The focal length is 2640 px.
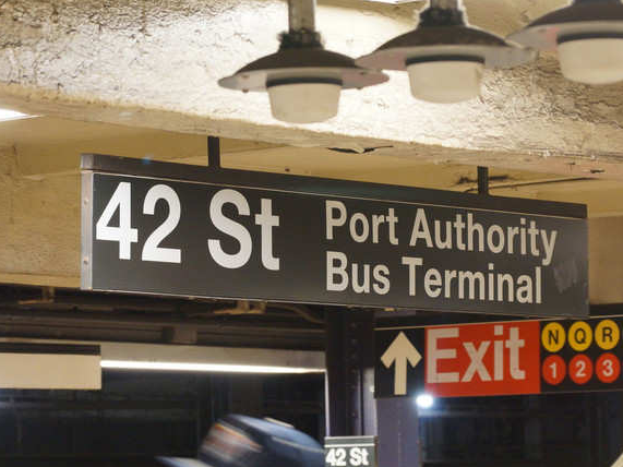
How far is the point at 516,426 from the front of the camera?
32693 millimetres

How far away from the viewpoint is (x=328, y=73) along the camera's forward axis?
5233mm

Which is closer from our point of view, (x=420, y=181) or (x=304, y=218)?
(x=304, y=218)

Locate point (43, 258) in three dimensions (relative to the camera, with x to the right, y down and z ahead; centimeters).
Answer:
(-123, 11, 1205)

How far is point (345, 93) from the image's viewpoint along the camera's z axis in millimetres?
7238

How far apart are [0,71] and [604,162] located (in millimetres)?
2607

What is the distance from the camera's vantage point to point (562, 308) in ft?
28.7

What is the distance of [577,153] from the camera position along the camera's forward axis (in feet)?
26.2

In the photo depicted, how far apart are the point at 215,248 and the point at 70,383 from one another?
7.93 meters

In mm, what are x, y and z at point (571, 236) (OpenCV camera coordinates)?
(865, 9, 8788)

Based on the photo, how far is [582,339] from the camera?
1507 centimetres

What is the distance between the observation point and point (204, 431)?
2781 centimetres

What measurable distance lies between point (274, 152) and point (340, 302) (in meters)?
3.79

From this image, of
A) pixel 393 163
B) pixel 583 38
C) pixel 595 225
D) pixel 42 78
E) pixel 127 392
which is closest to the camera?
pixel 583 38

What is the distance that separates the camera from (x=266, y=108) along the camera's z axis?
22.8ft

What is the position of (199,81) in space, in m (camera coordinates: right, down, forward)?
(-0.29, -0.39, 6.75)

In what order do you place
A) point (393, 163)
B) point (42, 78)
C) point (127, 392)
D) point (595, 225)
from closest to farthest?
1. point (42, 78)
2. point (393, 163)
3. point (595, 225)
4. point (127, 392)

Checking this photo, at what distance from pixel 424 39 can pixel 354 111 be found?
2322mm

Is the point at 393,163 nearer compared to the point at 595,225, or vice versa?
the point at 393,163

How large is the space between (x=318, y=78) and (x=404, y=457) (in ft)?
44.5

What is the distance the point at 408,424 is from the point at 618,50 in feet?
46.4

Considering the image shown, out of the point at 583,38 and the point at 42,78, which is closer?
the point at 583,38

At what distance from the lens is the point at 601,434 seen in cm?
3148
